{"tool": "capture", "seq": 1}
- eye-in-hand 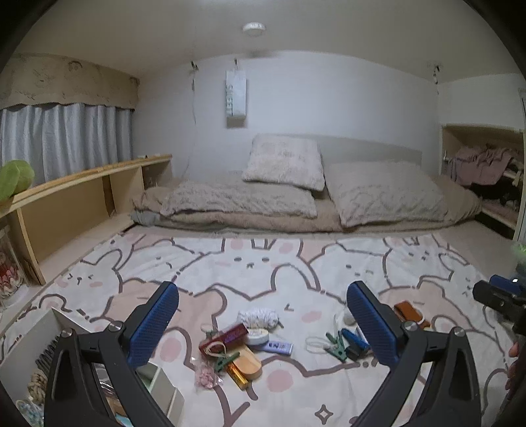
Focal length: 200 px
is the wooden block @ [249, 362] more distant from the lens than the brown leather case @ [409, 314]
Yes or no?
no
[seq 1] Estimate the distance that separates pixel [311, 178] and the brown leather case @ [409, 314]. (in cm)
~72.0 cm
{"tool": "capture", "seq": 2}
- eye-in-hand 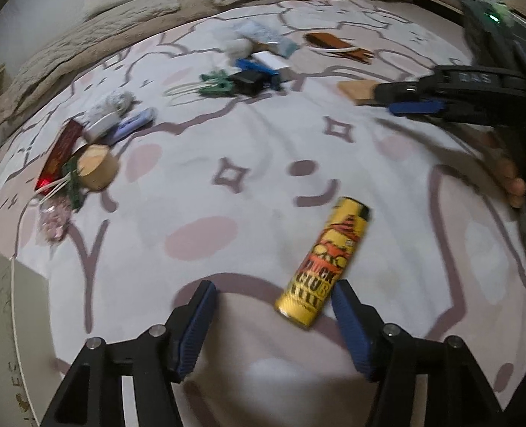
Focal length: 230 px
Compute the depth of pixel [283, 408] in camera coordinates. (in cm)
~8.8 cm
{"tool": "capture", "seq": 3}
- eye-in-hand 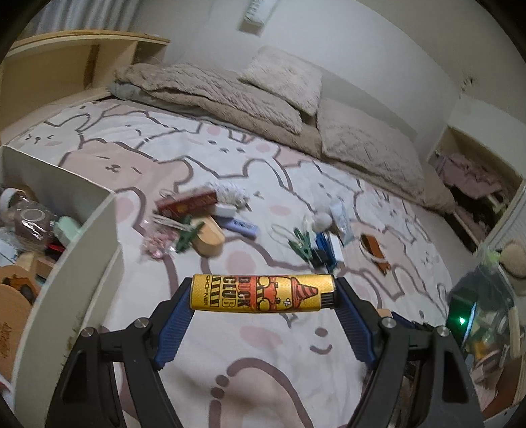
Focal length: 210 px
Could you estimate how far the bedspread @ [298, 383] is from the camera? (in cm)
~16.7 cm
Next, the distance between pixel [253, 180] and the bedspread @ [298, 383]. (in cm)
~39.6 cm
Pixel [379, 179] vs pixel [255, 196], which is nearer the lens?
pixel [255, 196]
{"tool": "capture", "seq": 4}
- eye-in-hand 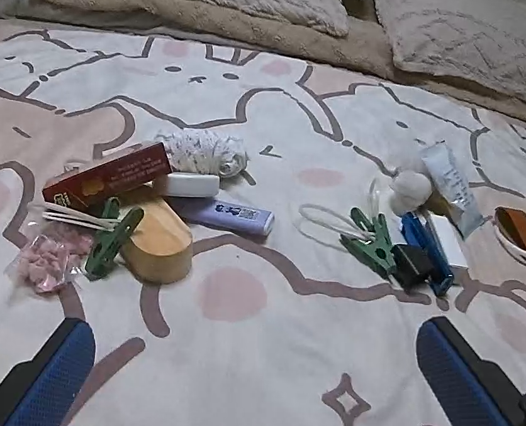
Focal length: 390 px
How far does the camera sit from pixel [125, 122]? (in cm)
~38.9 cm
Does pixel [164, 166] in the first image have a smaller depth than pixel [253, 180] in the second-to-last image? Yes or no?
no
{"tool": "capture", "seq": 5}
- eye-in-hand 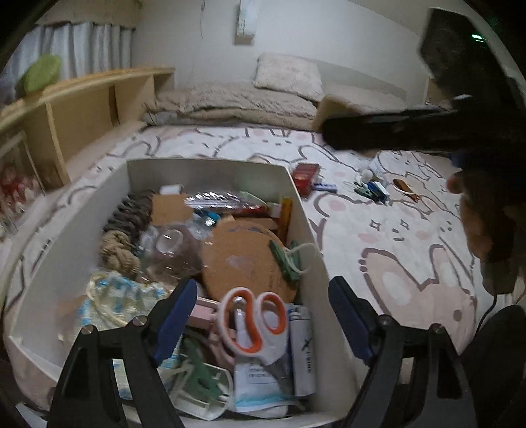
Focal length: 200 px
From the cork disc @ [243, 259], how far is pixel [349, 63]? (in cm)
~150.5 cm
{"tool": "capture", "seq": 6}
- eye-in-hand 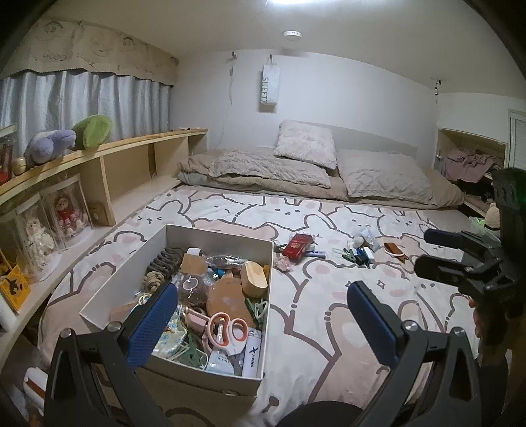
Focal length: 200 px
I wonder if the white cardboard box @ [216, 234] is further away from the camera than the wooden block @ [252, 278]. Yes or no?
yes
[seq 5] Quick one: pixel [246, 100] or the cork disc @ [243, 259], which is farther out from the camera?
pixel [246, 100]
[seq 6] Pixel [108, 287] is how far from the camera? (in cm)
~24.7 cm
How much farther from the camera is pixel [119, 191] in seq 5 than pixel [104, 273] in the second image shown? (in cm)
11.2 cm
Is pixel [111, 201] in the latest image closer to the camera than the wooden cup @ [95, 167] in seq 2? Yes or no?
no
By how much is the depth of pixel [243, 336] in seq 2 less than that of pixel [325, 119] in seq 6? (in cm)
114.7 cm
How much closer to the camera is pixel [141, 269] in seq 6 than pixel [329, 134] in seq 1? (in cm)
72.1 cm
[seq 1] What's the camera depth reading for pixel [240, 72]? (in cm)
~87.8 cm
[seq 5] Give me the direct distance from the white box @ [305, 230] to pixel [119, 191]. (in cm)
~27.1 cm
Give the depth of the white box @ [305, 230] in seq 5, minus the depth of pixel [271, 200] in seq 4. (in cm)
-11.3 cm
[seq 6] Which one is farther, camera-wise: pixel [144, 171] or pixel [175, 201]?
pixel [144, 171]
